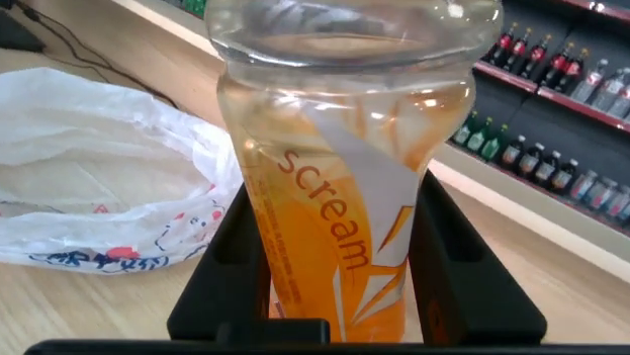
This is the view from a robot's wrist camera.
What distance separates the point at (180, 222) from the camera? 30.5 cm
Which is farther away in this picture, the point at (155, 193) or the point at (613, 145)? The point at (613, 145)
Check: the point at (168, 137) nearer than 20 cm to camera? No
